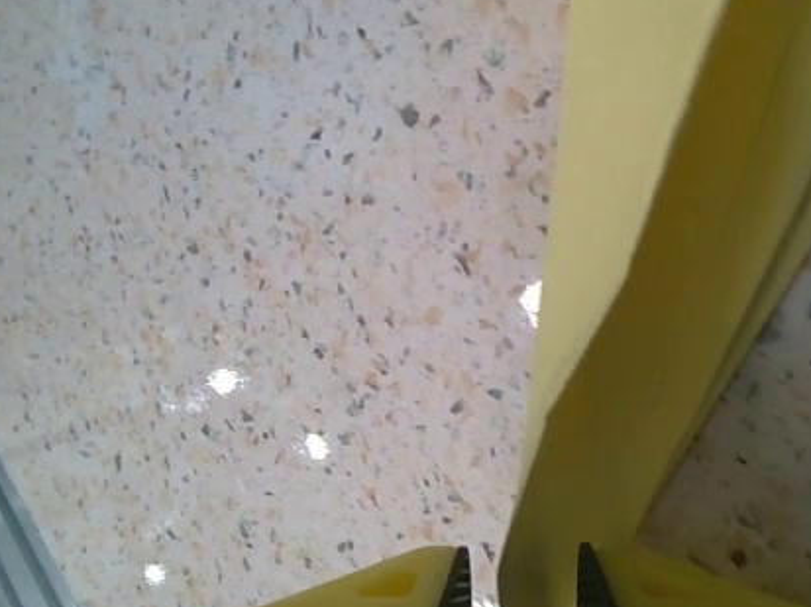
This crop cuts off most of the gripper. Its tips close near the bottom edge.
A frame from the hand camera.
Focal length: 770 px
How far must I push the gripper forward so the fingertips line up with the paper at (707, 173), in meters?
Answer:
0.012 meters
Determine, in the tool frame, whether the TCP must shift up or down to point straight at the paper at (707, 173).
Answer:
up
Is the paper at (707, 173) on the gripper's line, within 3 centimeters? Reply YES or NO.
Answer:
NO
